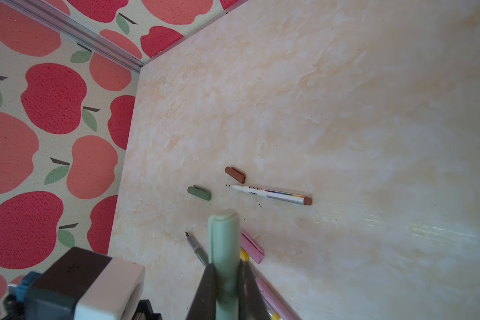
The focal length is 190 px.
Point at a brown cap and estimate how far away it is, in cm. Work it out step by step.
Location: (235, 174)
Edges: (226, 166), (245, 180)
Apparent size = √((245 − 226)² + (180 − 166)²) = 24 px
True size ≈ 4.0 cm
Distance from the camera = focal length × true size ÷ apparent size = 190 × 4.0 ÷ 24 = 31.7 cm
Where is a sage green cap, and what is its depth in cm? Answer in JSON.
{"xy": [224, 235], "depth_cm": 8.1}
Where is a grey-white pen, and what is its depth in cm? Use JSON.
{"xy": [269, 195], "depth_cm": 26.9}
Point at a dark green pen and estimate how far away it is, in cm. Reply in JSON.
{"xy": [197, 248], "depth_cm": 34.4}
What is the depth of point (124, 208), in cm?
56.9
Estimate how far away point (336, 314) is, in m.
0.206
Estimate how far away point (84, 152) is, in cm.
59.5
